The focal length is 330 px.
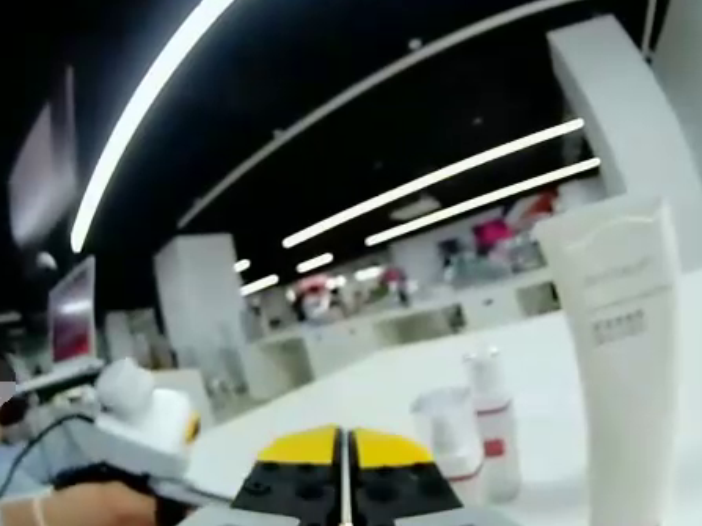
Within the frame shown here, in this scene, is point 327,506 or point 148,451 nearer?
point 327,506

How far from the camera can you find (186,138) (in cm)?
291.8

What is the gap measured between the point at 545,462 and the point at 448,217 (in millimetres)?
5185

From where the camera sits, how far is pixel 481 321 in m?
2.17

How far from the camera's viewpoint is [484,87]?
2.95m

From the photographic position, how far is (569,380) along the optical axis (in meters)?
0.35

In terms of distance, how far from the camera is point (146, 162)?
3.01 m

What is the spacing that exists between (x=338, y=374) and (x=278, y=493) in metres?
0.85

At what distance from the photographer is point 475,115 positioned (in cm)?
350.3

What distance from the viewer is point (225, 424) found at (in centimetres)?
60.1

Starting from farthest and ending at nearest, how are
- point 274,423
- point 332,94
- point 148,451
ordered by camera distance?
point 332,94
point 274,423
point 148,451

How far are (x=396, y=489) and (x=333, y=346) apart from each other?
9.670 feet

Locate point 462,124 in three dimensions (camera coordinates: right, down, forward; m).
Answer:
(1.350, -1.698, 3.671)

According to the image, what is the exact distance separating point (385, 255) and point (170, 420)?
17.387ft

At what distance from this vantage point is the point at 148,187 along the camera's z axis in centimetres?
342.2

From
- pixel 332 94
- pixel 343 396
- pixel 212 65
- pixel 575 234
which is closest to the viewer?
pixel 575 234

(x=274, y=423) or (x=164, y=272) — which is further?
(x=164, y=272)

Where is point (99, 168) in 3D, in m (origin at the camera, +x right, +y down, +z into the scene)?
(-2.131, -0.842, 2.176)

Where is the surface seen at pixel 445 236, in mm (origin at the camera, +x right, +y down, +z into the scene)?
(1485, -432, 5128)

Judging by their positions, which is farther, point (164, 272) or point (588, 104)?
point (164, 272)

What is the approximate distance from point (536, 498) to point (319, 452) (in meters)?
0.21

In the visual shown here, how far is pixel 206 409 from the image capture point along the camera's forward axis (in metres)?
1.83

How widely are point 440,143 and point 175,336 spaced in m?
4.31
